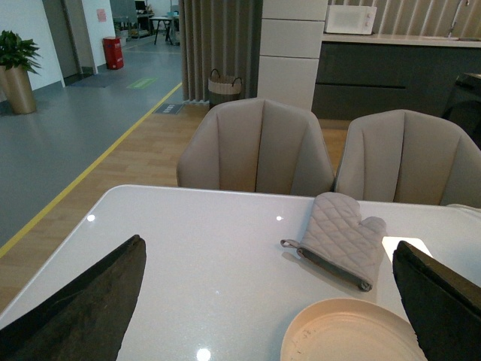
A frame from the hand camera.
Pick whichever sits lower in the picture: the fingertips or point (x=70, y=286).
Point (x=70, y=286) is lower in the picture.
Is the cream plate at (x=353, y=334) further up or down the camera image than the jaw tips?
In the camera image, the cream plate at (x=353, y=334) appears further down.
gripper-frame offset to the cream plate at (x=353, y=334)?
Move 15.7 centimetres right, 33.8 centimetres down and 18.9 centimetres forward.
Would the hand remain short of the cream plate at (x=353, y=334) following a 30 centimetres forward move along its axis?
No
